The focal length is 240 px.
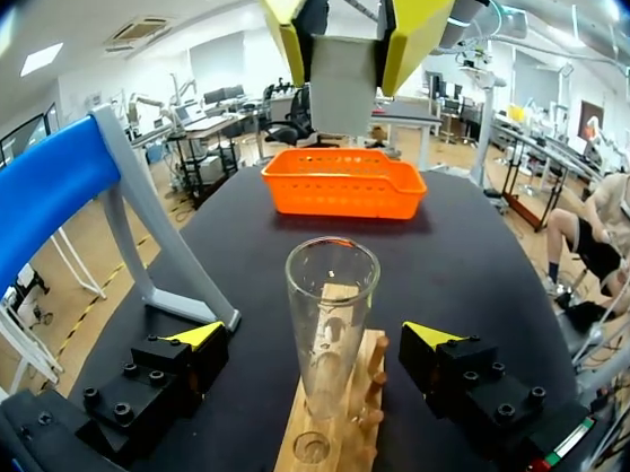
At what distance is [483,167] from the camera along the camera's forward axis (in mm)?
1879

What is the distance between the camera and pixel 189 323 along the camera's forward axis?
267 mm

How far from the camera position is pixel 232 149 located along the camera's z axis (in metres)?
2.337

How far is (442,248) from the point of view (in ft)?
1.169

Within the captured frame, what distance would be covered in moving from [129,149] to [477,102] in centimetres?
546.1

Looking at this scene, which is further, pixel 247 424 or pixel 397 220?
pixel 397 220

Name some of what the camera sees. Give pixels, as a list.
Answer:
- test tube [329,307]
- stopper [342,86]

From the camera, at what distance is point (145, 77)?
329.5 centimetres

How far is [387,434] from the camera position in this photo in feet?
0.516

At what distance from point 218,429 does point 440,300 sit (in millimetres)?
302

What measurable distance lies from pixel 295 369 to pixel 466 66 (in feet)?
7.755

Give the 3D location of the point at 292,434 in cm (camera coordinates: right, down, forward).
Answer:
(-1.4, 12.6, 11.4)

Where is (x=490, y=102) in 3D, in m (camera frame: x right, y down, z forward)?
(1.596, -1.219, 1.481)

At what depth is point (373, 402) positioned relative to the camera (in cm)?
17.3

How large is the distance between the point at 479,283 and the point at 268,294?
0.999ft

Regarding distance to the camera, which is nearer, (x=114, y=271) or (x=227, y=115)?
(x=114, y=271)

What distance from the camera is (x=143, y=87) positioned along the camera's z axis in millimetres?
3377

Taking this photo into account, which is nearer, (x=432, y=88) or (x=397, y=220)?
(x=397, y=220)
